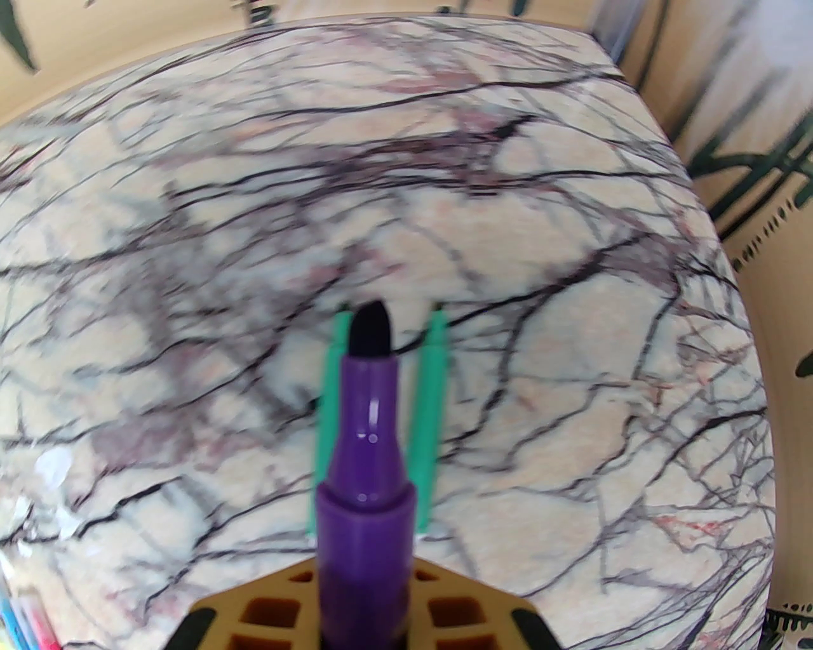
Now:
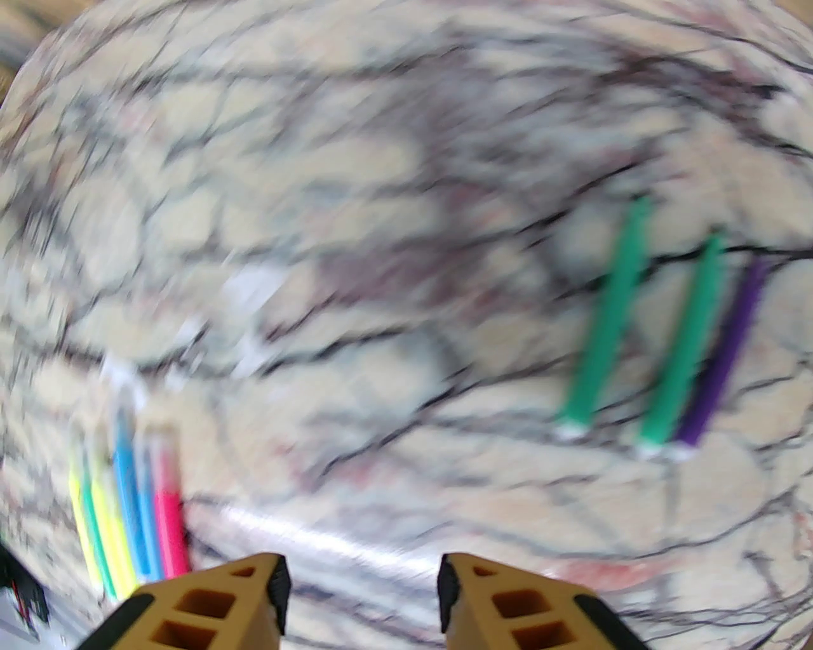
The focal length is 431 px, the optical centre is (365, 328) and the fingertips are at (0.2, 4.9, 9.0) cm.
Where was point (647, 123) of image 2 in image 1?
[354, 226]
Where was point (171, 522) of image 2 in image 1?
out of view
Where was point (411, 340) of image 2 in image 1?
[170, 493]
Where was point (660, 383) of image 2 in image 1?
[404, 475]
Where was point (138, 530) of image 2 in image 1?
out of view
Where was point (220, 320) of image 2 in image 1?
[39, 498]
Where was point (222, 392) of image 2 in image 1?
[57, 553]
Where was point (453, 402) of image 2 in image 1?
[219, 535]
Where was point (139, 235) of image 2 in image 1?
out of view
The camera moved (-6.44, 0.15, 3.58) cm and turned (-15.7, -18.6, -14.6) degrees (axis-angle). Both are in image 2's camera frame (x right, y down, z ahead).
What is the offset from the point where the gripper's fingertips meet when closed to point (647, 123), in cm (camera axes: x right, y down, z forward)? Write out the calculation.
Match in image 1: (354, 226)
Lens distortion: too large to triangulate
Estimated depth ~ 17.1 cm
Right of the camera ~ 15.4 cm
Down from the camera ~ -11.2 cm
Offset = (right, down, depth) - fingertips = (15.4, -11.2, 17.1) - (0.2, 4.9, 9.0) = (15.2, -16.1, 8.1) cm
Between the fingers? no
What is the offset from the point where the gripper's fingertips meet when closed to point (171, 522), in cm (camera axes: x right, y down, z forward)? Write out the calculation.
Match in image 1: out of view, so can't triangulate
Estimated depth ~ 21.6 cm
Right of the camera ~ -11.6 cm
Down from the camera ~ 11.6 cm
Offset = (right, down, depth) - fingertips = (-11.6, 11.6, 21.6) - (0.2, 4.9, 9.0) = (-11.8, 6.7, 12.6) cm
Between the fingers? no
